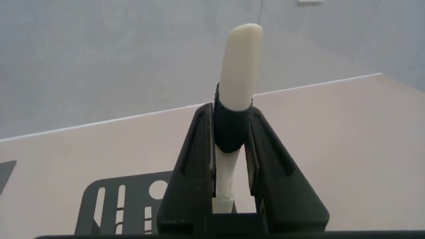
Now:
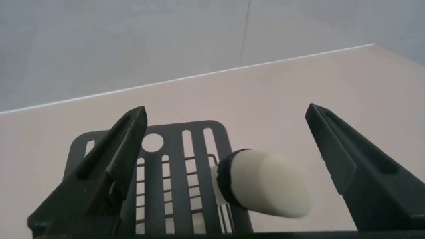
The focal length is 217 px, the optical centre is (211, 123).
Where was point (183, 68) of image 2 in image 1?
[192, 97]
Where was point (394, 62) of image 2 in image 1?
[401, 92]
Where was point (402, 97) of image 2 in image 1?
[412, 128]
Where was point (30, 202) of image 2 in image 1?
[41, 230]
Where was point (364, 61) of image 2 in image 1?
[371, 90]
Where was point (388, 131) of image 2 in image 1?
[397, 164]
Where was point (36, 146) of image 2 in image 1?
[50, 173]
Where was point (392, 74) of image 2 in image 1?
[400, 104]
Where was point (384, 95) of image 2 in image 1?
[393, 126]
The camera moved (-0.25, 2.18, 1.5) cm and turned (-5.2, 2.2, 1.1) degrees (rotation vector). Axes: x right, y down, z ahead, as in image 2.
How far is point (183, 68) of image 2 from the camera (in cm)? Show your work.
Match in image 1: (192, 97)
Lens distortion: small
Without the rotation = (192, 97) rotated by (5.2, -2.2, -1.1) degrees = (183, 77)
Disparity in y = 77 - 68 = 9 px, too small to triangulate
Depth by eye ≈ 56.9 cm
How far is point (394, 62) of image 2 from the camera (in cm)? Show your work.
Match in image 1: (401, 92)
Lens distortion: small
Without the rotation = (401, 92) rotated by (5.2, -2.2, -1.1) degrees = (389, 69)
Disparity in y = 69 - 62 = 7 px, too small to triangulate
Depth by eye ≈ 74.7 cm
